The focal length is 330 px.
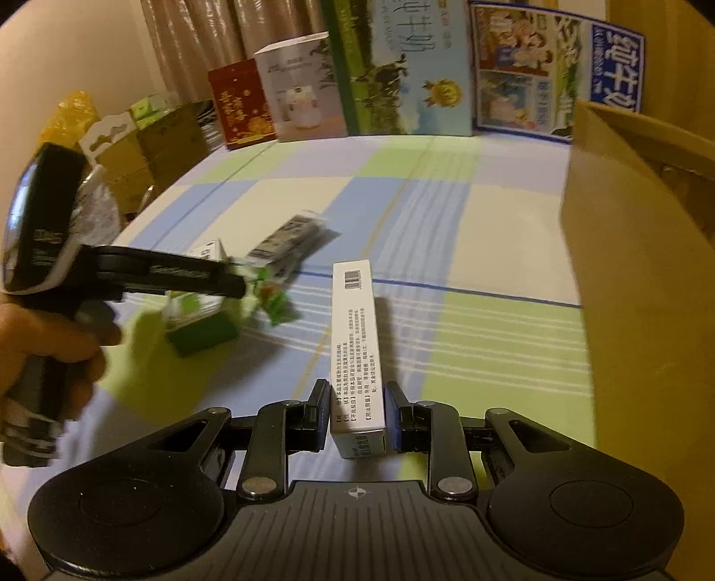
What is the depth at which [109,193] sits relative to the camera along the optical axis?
89.4cm

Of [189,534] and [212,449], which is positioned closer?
[189,534]

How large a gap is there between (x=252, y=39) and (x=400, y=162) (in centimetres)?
133.5

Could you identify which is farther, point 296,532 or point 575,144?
point 575,144

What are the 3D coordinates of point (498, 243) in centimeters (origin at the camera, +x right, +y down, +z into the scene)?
(12.8, -5.9, 27.7)

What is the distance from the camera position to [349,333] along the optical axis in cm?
16.0

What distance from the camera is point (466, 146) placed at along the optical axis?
1.404ft

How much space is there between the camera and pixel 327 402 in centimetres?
12.7

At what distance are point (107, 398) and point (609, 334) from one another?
377 millimetres

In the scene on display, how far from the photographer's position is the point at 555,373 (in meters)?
0.187

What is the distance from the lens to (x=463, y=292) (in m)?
0.246

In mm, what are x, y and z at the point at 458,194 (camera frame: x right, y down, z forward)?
(112, -127, 340)

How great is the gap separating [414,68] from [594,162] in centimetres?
33.9

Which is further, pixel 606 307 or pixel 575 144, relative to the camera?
pixel 575 144

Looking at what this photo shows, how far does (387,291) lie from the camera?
0.854 ft

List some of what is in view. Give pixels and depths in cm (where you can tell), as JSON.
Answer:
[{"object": "brown cardboard box", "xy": [648, 268]}, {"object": "long white box", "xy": [358, 349], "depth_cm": 15.3}]

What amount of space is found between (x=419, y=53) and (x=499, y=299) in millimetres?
383

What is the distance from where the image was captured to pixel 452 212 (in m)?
0.317
